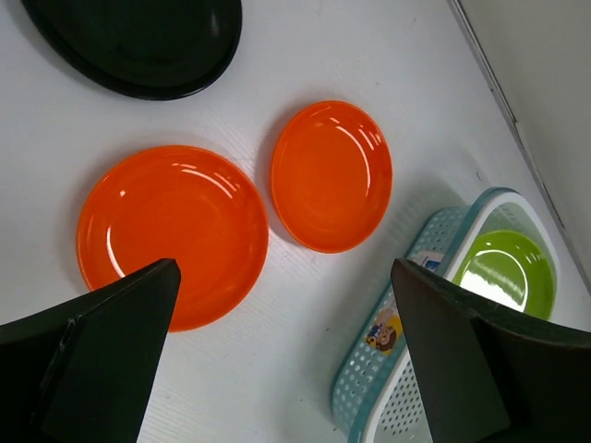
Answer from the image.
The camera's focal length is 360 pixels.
Suppose the arm on whichever side of the frame is closer handles the lime green plate at 505,268. Is that the right-side arm?

yes

To look directly at the black plate at 150,50, should a person facing the camera head-on turn right or left?

right

